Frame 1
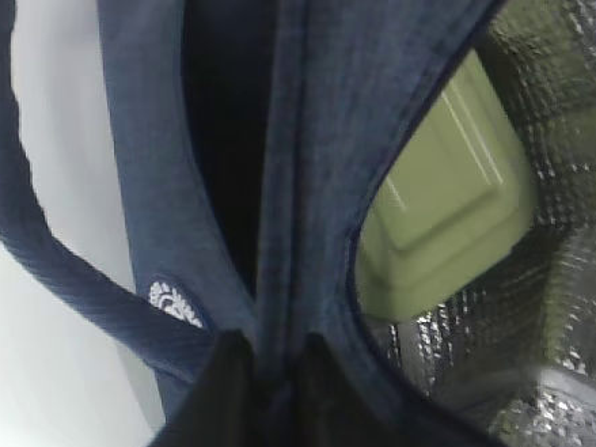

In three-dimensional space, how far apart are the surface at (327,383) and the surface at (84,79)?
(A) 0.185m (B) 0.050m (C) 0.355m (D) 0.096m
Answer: A
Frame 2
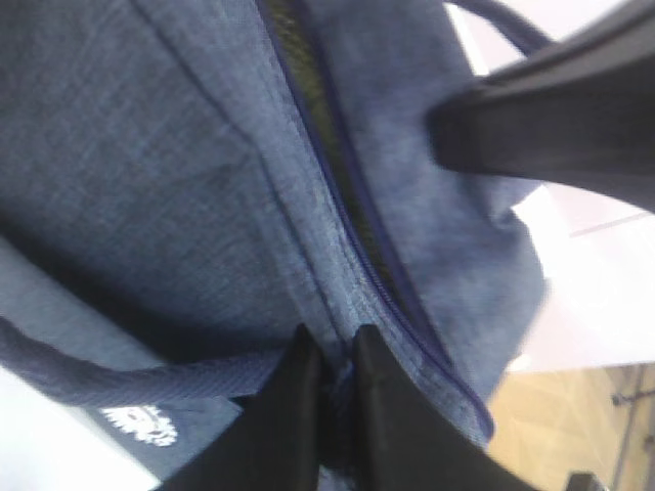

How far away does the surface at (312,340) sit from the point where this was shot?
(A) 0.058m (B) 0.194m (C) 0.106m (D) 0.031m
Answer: C
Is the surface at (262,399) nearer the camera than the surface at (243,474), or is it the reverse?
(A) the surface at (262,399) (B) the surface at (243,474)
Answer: B
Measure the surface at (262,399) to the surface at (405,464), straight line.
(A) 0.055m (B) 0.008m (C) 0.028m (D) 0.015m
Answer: C
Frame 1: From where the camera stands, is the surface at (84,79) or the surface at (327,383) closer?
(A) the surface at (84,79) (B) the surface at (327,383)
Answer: B
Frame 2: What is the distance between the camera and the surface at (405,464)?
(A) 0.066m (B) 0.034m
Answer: A
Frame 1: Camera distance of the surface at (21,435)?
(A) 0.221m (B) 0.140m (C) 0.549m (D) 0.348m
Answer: A
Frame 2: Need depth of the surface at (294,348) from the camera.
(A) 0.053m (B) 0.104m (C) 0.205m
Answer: B
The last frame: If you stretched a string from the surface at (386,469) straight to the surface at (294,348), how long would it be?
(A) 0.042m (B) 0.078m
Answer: A
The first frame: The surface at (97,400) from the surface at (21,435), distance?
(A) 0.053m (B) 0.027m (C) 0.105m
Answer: B
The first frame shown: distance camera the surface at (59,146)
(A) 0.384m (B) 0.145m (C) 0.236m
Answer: C
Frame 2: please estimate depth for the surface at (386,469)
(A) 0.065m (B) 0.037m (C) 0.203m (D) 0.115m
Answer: A
